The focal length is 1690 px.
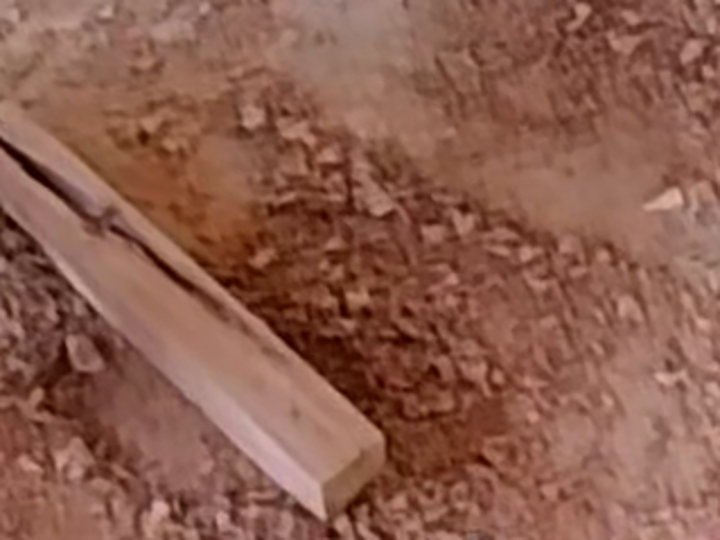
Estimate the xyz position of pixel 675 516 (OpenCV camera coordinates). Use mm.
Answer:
(222, 173, 1176)

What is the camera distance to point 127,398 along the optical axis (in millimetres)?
1239

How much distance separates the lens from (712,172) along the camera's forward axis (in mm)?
1369

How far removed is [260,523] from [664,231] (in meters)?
0.41

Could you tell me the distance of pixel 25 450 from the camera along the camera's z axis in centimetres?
121.2

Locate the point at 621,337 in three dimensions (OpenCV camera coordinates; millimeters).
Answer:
(199, 52, 1277)

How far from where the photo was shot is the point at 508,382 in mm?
1251

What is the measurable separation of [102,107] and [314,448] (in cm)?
38.3

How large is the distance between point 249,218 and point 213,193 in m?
0.04

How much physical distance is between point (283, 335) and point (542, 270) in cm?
21.3

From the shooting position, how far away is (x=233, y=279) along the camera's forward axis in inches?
50.76

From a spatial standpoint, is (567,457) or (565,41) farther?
(565,41)

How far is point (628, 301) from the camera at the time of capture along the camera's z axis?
129.6 cm

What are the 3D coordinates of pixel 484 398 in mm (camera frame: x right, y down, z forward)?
(91, 95, 1239)

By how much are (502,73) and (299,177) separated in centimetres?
20.7

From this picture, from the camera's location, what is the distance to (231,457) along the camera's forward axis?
1.20m

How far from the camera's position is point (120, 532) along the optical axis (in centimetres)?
117.7

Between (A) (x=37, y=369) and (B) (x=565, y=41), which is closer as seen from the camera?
(A) (x=37, y=369)

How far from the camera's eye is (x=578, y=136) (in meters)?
1.39

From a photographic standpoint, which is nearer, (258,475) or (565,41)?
(258,475)

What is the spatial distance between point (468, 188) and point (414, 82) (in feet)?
0.38
